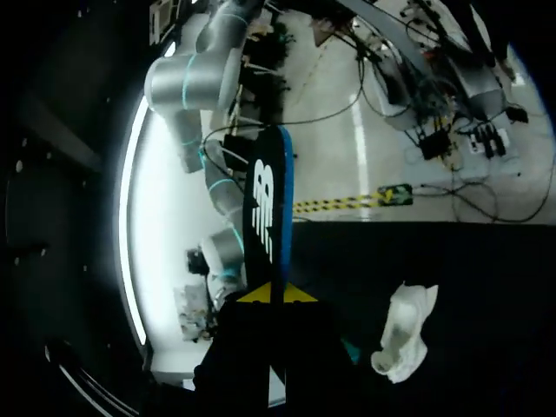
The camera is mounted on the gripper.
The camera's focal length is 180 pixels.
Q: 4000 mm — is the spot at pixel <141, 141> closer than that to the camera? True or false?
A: True.
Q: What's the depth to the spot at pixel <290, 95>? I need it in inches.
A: It's roughly 98.6 in from the lens.
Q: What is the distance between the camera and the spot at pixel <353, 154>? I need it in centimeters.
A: The depth is 145.8 cm.
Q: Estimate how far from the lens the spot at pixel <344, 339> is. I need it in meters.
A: It's roughly 0.492 m from the lens.
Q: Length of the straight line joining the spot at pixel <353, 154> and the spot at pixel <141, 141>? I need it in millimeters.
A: Approximately 3285 mm.
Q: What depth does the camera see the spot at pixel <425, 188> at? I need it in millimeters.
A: Its depth is about 837 mm.
